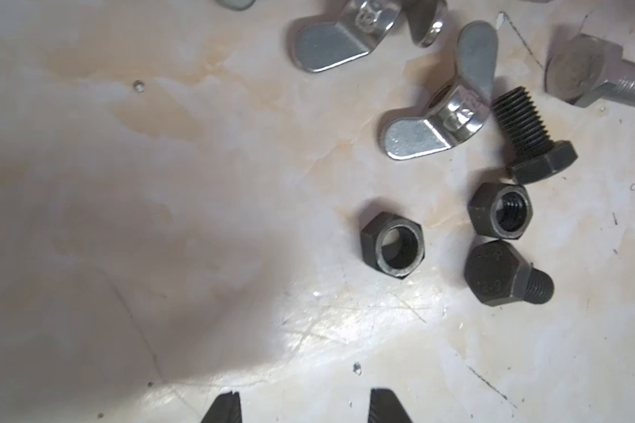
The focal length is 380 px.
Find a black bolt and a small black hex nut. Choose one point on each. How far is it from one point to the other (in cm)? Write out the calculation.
Black bolt: pixel (542, 157), depth ≈ 13.9 cm
Small black hex nut: pixel (395, 256), depth ≈ 14.0 cm
Gap across the image ≈ 6.3 cm
Depth gap = 14.0 - 13.9 = 0.1 cm
Total distance = √(gap across the image² + depth gap²) = √(6.3² + 0.1²) = 6.3 cm
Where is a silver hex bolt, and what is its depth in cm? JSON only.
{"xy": [588, 75], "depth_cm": 14.4}
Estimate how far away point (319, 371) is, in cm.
14.2
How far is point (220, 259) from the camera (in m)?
0.130
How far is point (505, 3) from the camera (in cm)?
15.3
